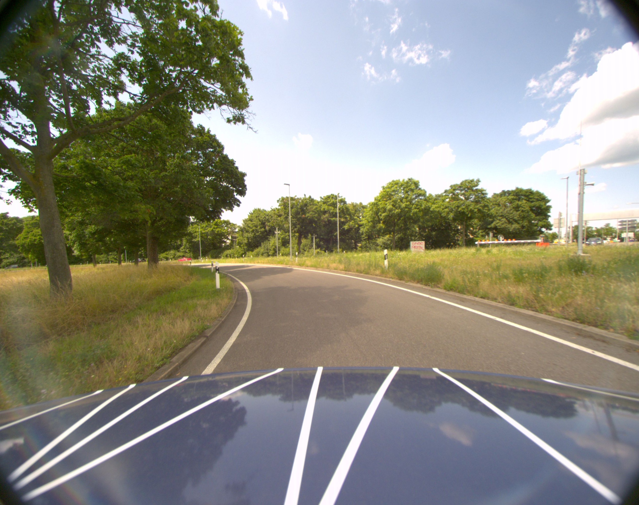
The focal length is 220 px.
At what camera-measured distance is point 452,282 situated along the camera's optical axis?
7.43 metres

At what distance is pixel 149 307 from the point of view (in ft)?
22.5

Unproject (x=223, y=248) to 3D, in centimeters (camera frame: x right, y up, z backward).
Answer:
(-2920, 205, -6769)

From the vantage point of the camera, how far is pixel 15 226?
184 ft

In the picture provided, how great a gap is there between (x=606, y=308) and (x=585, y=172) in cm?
1513

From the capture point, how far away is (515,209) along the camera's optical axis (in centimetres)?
4227

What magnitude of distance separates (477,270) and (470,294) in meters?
4.10

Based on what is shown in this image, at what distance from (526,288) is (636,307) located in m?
1.81

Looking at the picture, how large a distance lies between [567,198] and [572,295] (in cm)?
3273

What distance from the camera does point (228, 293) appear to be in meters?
9.14

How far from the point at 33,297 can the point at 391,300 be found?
11.2m

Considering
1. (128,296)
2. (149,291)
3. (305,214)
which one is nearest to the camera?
(128,296)

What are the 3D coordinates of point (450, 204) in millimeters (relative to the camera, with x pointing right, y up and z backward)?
(22625, 8800, -39073)

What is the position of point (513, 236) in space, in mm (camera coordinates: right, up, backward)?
(35419, 3479, -41158)

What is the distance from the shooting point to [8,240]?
2281 inches

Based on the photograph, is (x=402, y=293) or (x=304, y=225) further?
(x=304, y=225)

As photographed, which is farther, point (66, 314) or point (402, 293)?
point (402, 293)

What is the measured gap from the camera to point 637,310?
3701 millimetres

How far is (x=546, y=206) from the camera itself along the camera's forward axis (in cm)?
4503

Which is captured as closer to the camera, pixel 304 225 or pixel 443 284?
pixel 443 284

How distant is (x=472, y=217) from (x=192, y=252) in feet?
231

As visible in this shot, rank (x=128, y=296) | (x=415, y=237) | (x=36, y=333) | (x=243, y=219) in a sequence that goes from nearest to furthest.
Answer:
(x=36, y=333) < (x=128, y=296) < (x=415, y=237) < (x=243, y=219)

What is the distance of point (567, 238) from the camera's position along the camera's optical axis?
2610cm
